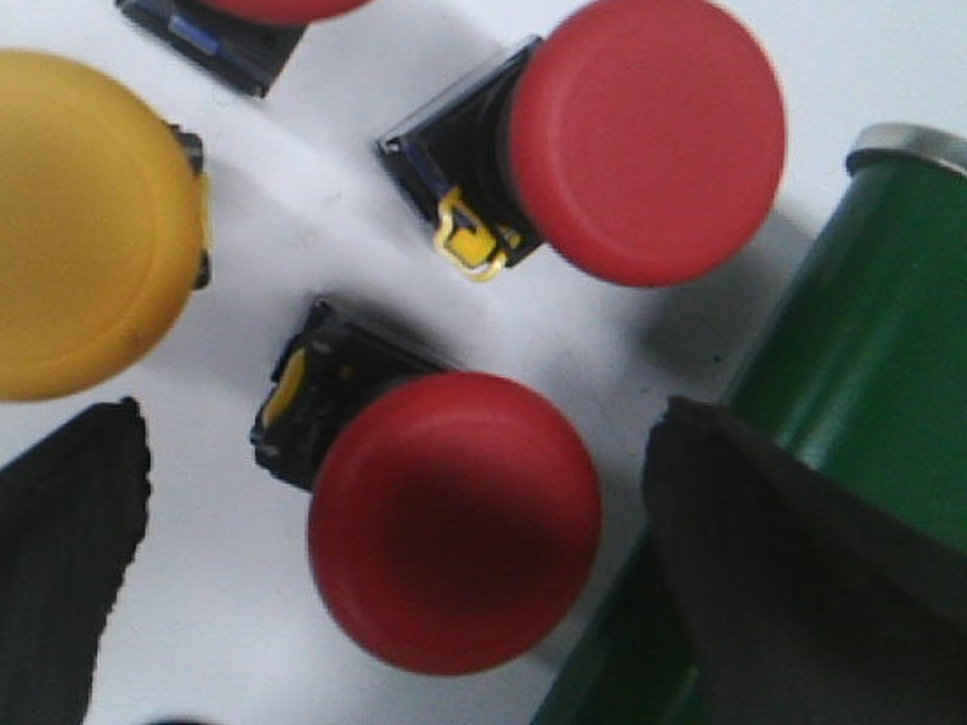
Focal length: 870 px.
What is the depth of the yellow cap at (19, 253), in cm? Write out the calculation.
True span ≈ 3.7 cm
Opposite edges: (19, 52), (19, 397)
Apparent span = 397 - 52 = 345 px
Distance from the camera = focal length × true span / apparent span = 870 × 3.7 / 345 = 9.3 cm
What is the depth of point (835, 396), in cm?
13.0
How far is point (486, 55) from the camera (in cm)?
18.4
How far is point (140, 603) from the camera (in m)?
0.174
